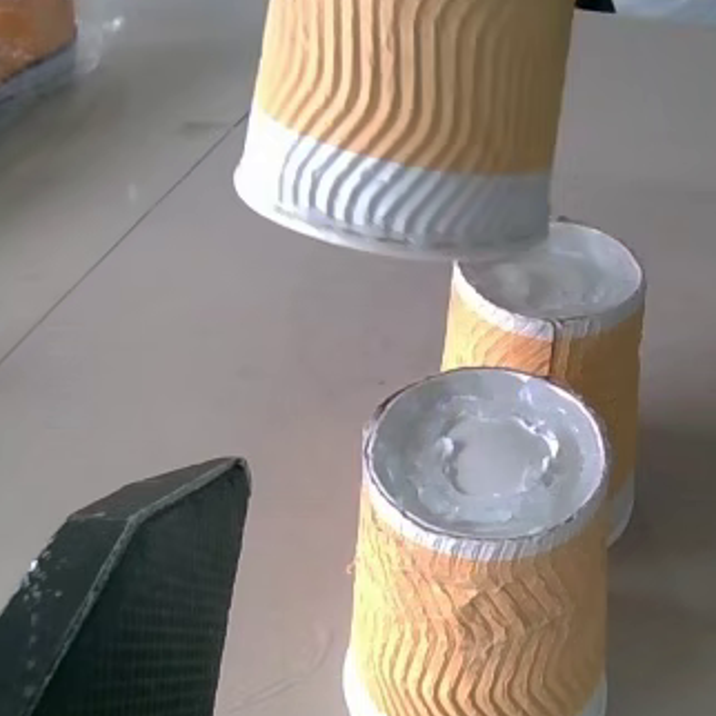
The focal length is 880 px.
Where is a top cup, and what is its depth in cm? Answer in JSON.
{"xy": [403, 118], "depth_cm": 17.1}
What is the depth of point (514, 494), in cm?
17.4
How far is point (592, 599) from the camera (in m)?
0.189
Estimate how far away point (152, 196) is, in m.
0.426
